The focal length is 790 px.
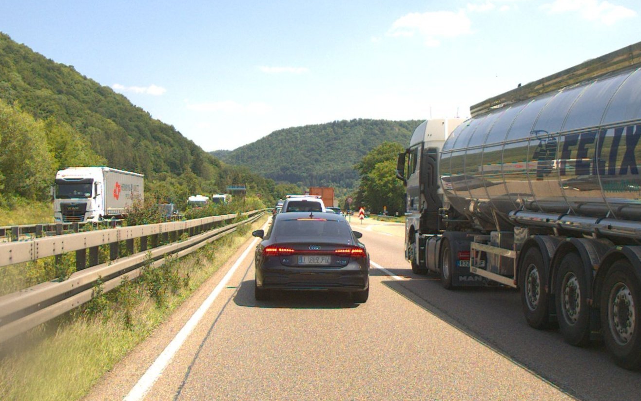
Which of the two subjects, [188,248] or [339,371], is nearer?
[339,371]

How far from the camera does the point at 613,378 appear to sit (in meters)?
7.25

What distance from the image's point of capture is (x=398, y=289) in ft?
49.8

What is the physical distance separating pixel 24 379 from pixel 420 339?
482 centimetres

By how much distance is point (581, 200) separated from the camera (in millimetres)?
9608

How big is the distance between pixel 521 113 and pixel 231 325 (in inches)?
221

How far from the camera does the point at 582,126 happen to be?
950 centimetres

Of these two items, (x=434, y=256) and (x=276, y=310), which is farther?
(x=434, y=256)

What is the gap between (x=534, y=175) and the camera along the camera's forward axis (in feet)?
36.4

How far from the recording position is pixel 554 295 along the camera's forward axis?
9.83 m

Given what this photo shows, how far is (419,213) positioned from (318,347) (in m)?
10.5

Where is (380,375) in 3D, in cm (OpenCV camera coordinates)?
(56, 155, 732)

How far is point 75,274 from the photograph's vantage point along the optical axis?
28.0 ft

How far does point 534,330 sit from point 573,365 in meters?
2.26

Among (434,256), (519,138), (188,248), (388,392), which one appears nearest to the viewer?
(388,392)

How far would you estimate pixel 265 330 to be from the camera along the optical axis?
32.3 ft

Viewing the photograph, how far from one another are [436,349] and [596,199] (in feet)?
8.24

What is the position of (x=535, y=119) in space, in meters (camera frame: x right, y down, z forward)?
(3.08, -1.10, 11.37)

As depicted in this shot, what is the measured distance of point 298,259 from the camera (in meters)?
11.8

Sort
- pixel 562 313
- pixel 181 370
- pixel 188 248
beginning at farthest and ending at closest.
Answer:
pixel 188 248
pixel 562 313
pixel 181 370

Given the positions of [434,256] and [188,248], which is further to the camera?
[188,248]

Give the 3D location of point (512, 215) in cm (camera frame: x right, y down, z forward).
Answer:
(320, 25, 1328)

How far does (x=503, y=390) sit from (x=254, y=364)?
2.38 meters
